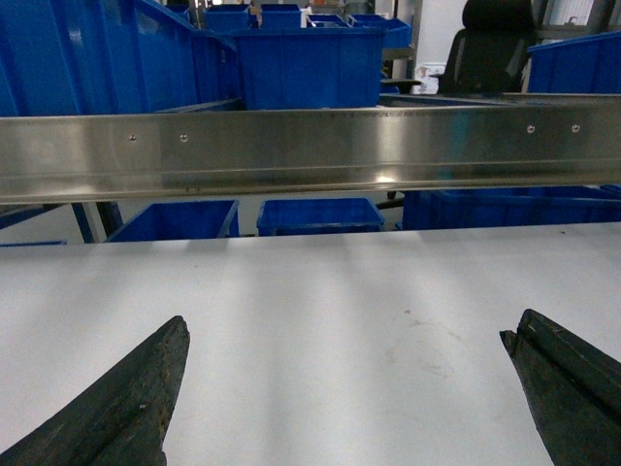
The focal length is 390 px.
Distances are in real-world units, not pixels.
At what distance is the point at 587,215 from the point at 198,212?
4.001 feet

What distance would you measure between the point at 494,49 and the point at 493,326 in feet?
5.742

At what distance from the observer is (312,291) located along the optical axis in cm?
45.4

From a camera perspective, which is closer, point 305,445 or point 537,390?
point 537,390

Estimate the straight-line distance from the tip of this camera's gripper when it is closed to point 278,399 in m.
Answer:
0.253

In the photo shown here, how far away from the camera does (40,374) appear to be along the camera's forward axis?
351mm

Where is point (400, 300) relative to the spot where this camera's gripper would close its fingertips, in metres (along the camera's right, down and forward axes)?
(0.078, 0.040, 0.340)

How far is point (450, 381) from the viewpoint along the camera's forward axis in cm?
34.1

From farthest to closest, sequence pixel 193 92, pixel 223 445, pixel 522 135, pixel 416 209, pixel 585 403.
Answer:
pixel 416 209
pixel 193 92
pixel 522 135
pixel 223 445
pixel 585 403

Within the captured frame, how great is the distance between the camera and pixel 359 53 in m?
0.883

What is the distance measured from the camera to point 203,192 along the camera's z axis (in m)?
0.486

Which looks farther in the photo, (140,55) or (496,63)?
(496,63)

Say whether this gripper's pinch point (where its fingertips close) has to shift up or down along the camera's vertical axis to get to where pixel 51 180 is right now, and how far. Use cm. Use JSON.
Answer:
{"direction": "up", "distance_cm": 9.9}

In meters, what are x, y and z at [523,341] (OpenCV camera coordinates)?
(0.053, 0.025, 0.103)

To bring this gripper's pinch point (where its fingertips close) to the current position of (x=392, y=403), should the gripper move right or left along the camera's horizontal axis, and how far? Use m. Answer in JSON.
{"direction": "right", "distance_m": 0.049}

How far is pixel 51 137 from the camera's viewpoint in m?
0.432

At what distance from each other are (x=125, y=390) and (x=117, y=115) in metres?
0.441

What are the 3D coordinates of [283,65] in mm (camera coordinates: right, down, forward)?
(-86, -404, 881)

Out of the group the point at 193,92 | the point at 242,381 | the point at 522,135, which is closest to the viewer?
the point at 242,381

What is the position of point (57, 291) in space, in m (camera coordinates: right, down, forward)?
(-0.309, 0.055, 0.456)

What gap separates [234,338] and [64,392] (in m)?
0.148

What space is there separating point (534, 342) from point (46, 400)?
380 millimetres

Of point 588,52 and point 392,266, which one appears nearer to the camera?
point 392,266

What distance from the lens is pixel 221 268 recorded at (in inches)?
19.55

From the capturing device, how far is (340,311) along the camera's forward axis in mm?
425

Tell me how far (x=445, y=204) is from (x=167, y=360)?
833mm

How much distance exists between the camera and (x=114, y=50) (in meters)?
0.456
